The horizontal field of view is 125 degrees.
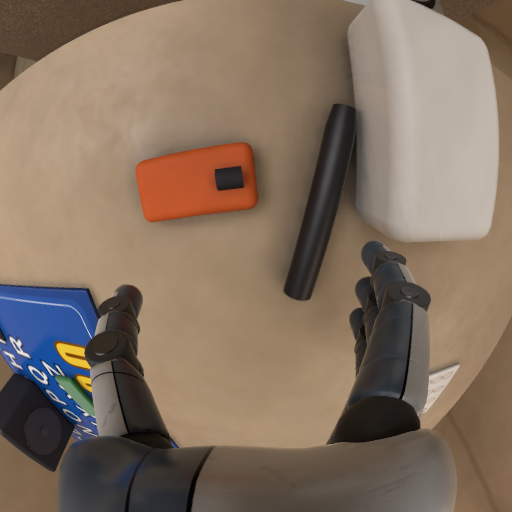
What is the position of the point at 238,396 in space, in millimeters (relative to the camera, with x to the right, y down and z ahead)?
(-26, 209, 306)

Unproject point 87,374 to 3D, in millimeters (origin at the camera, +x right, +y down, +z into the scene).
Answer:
(-285, 201, 290)

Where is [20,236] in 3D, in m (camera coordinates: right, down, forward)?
(-0.319, -0.026, 0.202)

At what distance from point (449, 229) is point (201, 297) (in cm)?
23.0

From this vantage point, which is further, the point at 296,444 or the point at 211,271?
the point at 296,444

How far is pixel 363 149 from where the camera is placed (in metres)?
0.156

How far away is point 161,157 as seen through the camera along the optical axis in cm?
16.6

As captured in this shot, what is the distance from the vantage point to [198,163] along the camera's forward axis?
0.166m

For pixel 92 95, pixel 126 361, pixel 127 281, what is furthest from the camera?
pixel 127 281

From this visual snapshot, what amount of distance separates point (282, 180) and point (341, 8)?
192mm

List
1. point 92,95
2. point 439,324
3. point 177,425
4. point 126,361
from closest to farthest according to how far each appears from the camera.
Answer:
point 126,361
point 92,95
point 439,324
point 177,425

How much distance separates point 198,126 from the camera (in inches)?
6.76

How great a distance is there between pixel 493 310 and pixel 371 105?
0.437m

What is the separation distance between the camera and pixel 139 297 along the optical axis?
12.8cm

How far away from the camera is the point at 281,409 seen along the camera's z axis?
0.323 meters

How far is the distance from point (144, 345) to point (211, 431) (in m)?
0.249

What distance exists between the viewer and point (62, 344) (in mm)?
264

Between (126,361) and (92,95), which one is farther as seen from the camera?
(92,95)

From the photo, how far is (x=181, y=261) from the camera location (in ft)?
0.719

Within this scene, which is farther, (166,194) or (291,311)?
(291,311)

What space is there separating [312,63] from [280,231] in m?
0.157

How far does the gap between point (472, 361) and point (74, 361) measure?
78.2 centimetres

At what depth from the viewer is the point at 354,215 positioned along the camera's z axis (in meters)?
0.203
